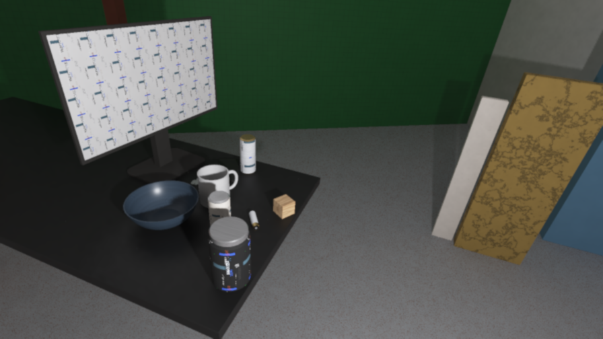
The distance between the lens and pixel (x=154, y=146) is 109.3 cm.
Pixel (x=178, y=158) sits 118.9 cm from the camera.
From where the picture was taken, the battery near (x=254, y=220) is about 91.1 cm away.
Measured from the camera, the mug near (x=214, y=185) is 93.3 cm away.
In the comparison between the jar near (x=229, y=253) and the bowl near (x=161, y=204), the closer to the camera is the jar.
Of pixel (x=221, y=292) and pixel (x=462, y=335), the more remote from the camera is pixel (x=462, y=335).
